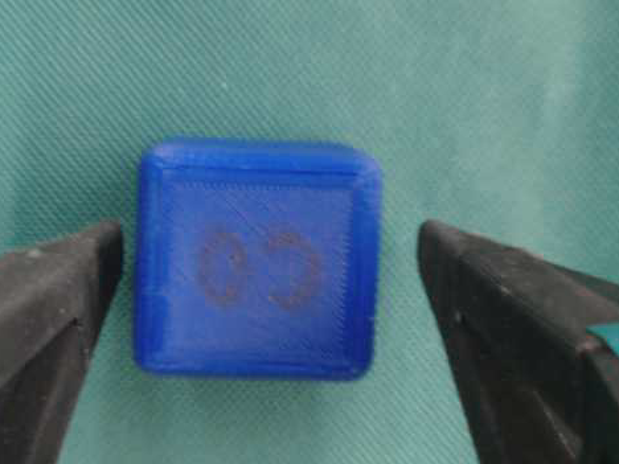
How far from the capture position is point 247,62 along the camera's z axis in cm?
16.6

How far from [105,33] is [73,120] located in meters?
0.02

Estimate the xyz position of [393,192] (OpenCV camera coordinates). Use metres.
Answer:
(0.017, -0.008, 0.171)

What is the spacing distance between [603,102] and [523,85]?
0.056ft

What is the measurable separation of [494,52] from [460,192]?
2.9 cm

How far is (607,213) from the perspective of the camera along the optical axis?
0.18 m

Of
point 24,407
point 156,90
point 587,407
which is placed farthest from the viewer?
point 156,90

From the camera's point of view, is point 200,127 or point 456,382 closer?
point 456,382

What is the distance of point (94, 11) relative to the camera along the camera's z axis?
0.16m

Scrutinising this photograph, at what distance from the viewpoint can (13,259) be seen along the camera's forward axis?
0.421 ft

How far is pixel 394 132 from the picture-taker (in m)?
0.17

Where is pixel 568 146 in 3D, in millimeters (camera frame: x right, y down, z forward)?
(52, -18, 174)

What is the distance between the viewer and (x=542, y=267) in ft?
0.43

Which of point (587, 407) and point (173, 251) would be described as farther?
point (173, 251)

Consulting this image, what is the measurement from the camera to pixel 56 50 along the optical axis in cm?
16.2

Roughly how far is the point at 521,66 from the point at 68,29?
3.57 inches

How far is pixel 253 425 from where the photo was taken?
175 mm

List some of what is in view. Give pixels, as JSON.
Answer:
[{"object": "block", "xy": [258, 278]}]
